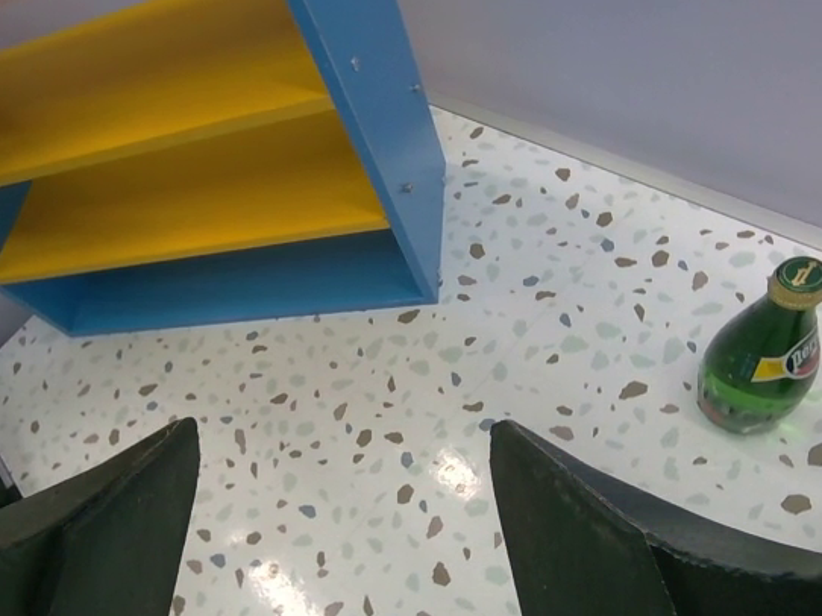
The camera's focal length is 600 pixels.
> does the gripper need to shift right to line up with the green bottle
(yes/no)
Yes.
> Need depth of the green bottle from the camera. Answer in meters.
Roughly 0.382 meters.
